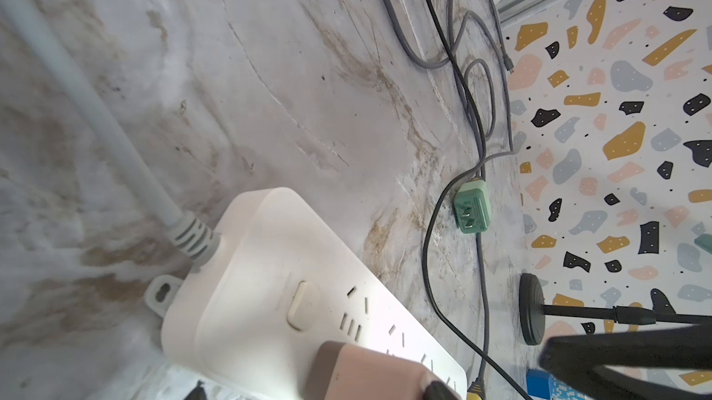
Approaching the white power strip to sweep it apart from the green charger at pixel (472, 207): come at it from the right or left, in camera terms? right
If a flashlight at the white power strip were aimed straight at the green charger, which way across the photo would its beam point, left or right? right
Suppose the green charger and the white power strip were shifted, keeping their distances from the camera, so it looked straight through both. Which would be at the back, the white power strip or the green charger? the green charger
